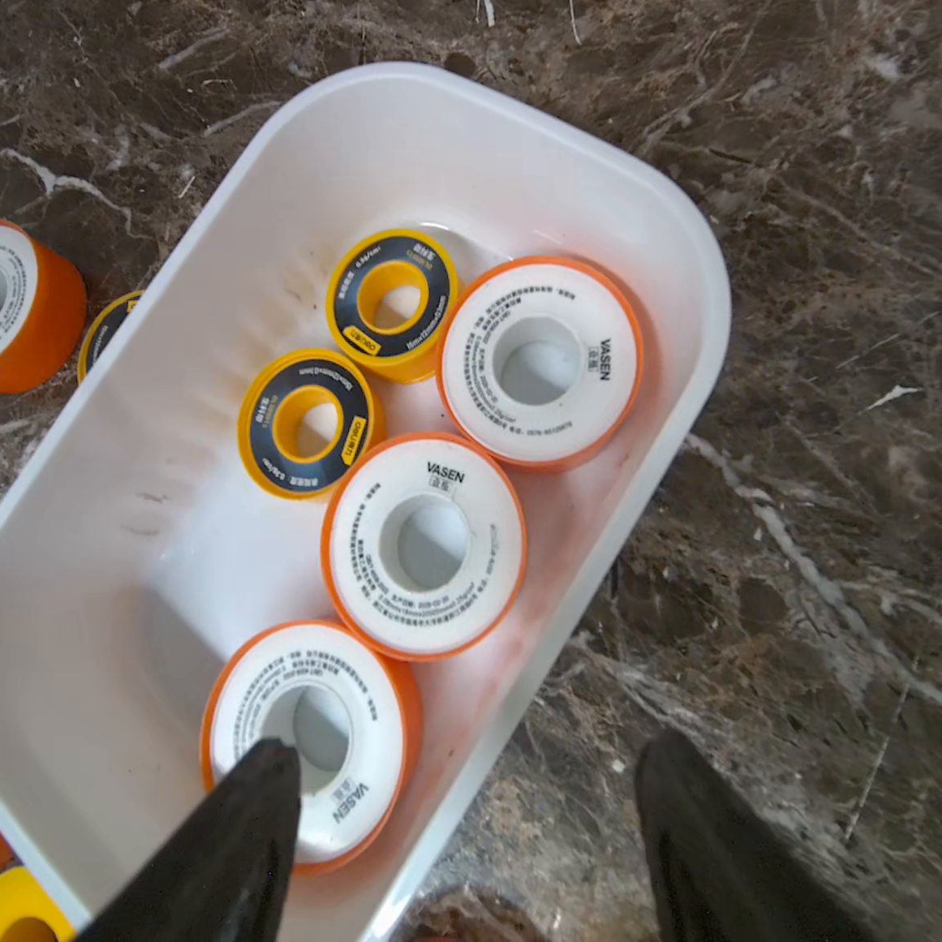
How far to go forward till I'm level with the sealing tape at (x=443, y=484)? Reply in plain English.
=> Counting only the direction the gripper points, the sealing tape at (x=443, y=484) is ahead of the jaw tips by 10.2 centimetres.
